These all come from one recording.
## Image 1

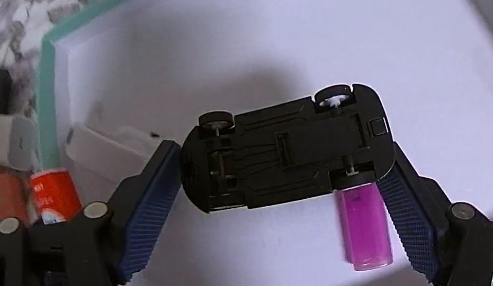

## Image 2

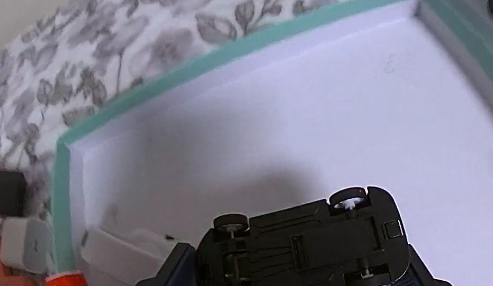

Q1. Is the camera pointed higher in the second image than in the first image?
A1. Yes

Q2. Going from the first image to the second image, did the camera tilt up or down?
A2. Up

